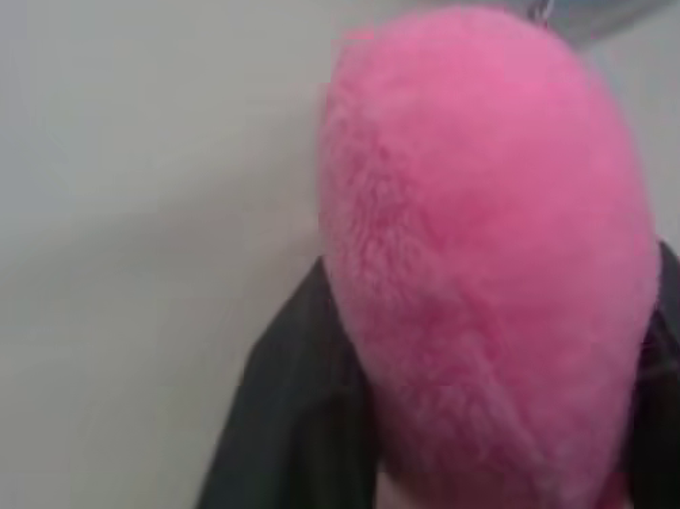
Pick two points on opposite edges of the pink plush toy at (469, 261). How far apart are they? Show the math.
Actual size: about 4.0 cm
Opposite edges: (325, 261), (657, 261)
Size in the image = 657 - 325 = 332 px
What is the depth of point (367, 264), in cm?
6.0
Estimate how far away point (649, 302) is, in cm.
6.2
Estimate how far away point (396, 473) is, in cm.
6.4
